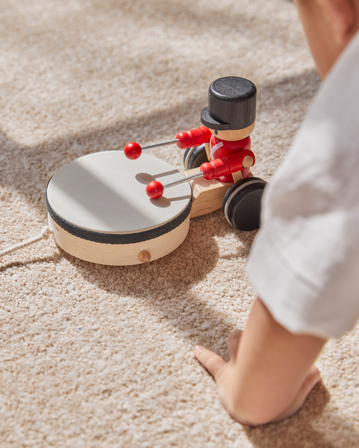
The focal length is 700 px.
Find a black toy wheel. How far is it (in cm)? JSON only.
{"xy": [244, 203], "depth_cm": 64.2}
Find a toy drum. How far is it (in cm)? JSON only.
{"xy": [117, 208], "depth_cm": 61.5}
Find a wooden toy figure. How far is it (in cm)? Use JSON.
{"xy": [157, 221], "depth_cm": 60.4}
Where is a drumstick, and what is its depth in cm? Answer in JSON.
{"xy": [208, 171], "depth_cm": 63.4}
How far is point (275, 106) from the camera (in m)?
0.841
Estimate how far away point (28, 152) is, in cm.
75.4
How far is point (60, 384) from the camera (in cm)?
54.0
